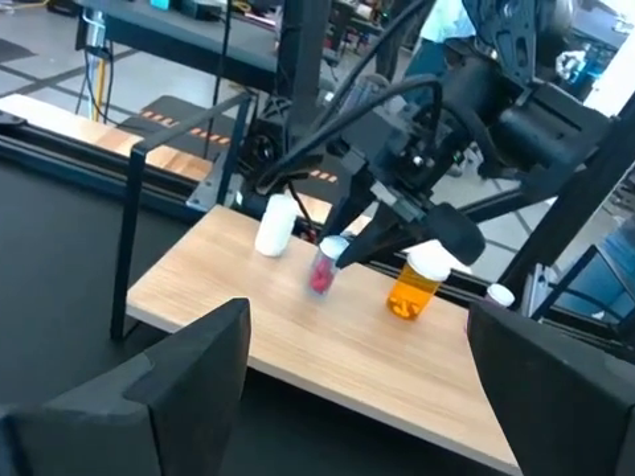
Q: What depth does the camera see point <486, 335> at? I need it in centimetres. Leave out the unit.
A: 9.5
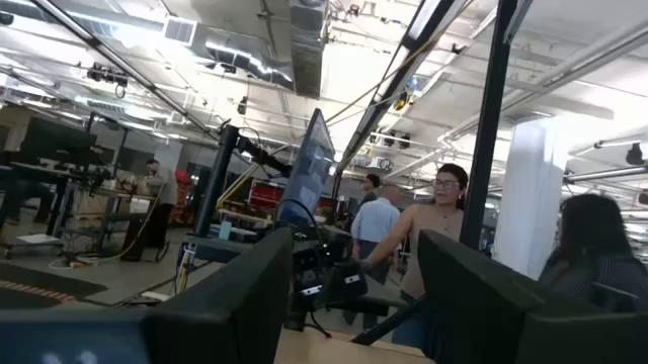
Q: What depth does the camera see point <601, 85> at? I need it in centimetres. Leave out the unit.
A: 268.7
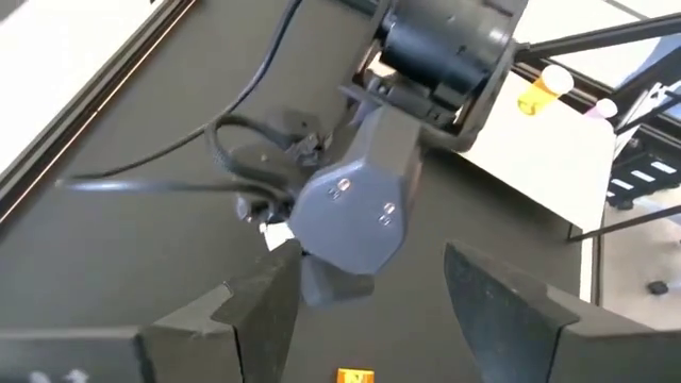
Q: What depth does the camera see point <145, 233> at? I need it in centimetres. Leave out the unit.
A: 39.5
